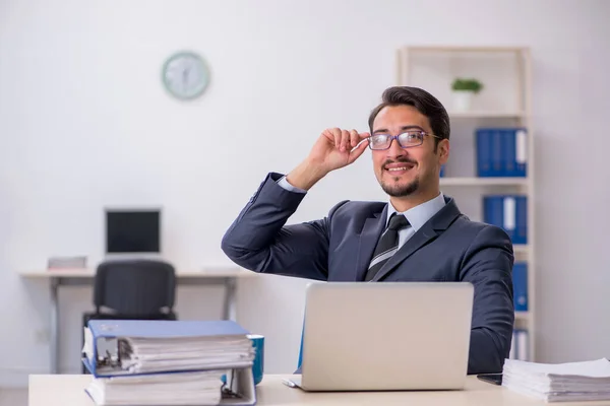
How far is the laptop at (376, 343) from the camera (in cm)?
162.2
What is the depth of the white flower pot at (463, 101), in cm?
543.0
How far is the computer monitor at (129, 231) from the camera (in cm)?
533.6
